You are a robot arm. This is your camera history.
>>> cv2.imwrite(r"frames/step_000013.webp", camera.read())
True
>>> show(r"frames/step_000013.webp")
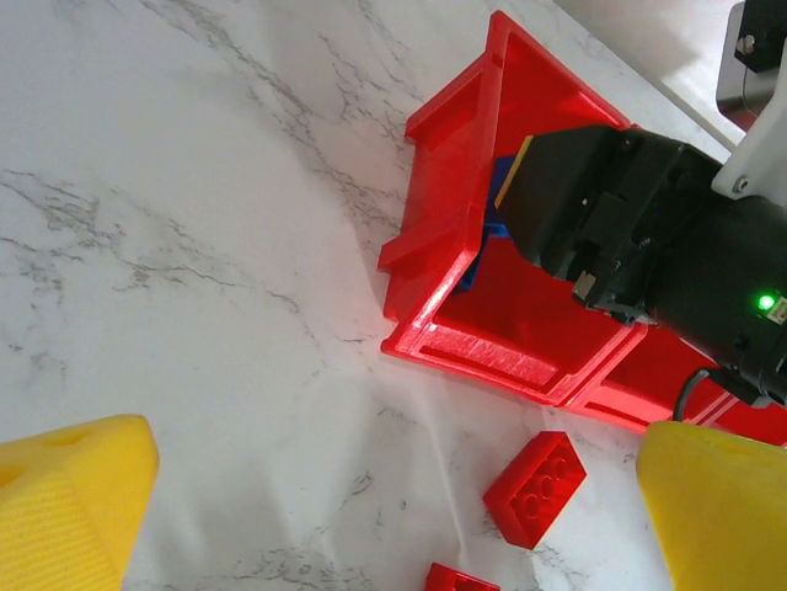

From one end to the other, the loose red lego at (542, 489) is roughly 6.9 centimetres.
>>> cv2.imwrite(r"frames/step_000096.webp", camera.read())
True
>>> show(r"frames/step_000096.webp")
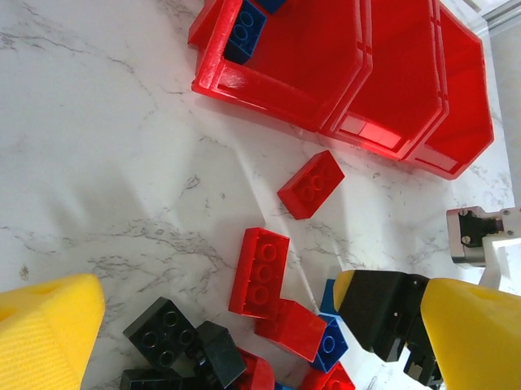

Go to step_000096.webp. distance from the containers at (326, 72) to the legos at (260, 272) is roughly 17.7 centimetres
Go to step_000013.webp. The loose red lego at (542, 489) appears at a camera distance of 27.8 centimetres.
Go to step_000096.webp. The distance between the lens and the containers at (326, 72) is 27.5 centimetres.
